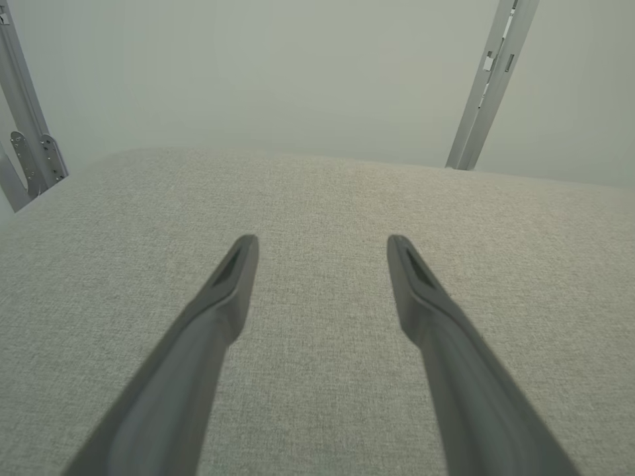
Depth reading at pixel x=311, y=344? Roughly is fine.
Answer:
21 centimetres
Camera-to-pixel x=306, y=440 range? Roughly is fine.
Answer:
17 centimetres
Compared with pixel x=447, y=360, is pixel x=485, y=179 farther from the camera? Answer yes or no.
Answer:
yes
what is distance of pixel x=159, y=313 to the camera
Roughly is fine.
Answer:
22 centimetres
Camera distance of pixel x=611, y=129? Roughly is fine.
Answer:
73 centimetres
Next, the distance between pixel x=447, y=360 and pixel x=306, y=440. Roughly is fine.
Answer:
13 centimetres
From where this photo was taken, how far away is pixel x=53, y=22? Roughly is fine.
Answer:
60 centimetres
